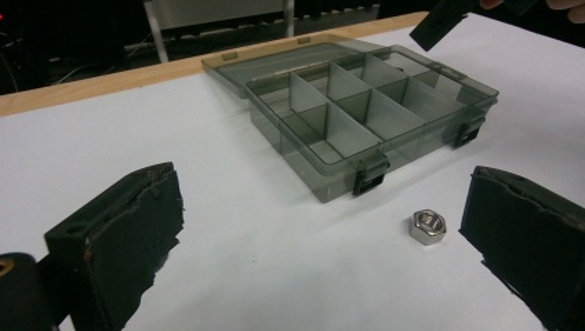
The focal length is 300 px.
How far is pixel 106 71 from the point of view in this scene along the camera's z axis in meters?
1.603

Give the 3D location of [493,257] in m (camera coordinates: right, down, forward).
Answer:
(0.052, 0.024, 0.078)

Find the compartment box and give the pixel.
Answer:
[359,117]

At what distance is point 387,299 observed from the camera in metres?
0.174

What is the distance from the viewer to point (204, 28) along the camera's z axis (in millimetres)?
1986

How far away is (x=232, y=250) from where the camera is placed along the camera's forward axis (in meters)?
0.197

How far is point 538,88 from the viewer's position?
0.358 metres

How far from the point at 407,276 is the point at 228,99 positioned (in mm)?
248

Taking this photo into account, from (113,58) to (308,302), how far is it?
1655 millimetres

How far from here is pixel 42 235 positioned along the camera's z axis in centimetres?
20.3

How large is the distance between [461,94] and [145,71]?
0.397 meters

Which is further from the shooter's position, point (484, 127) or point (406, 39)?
point (406, 39)

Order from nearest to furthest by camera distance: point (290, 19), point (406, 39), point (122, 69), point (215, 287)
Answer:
point (215, 287), point (406, 39), point (122, 69), point (290, 19)

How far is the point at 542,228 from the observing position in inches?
2.50

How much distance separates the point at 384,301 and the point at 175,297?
0.399 ft

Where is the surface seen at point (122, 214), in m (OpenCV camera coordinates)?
(-0.037, 0.011, 0.064)

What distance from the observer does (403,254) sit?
196 millimetres

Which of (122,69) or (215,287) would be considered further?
(122,69)
